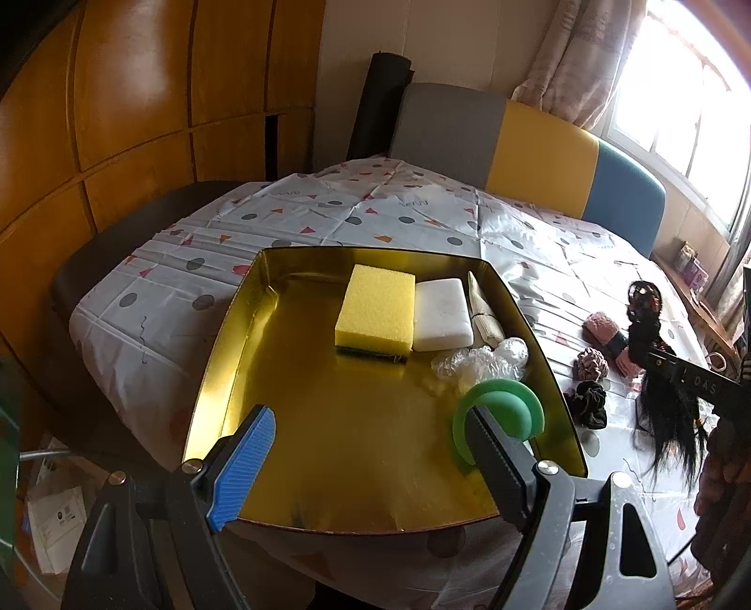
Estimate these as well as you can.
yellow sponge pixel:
(x=376, y=310)
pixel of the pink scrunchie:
(x=593, y=365)
